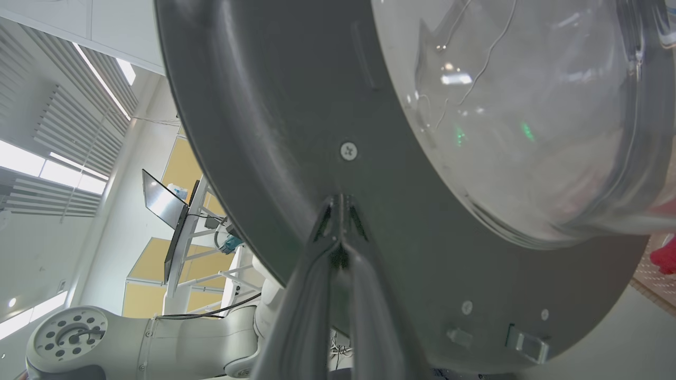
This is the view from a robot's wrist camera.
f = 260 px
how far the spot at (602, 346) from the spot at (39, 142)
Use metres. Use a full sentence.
A straight line from the spot at (602, 346) to the spot at (39, 142) would be 4.027 m long.

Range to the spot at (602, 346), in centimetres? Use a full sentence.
The spot at (602, 346) has a depth from the camera of 42.8 cm.

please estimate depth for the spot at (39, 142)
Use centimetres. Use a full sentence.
The spot at (39, 142) has a depth from the camera of 246.9 cm.

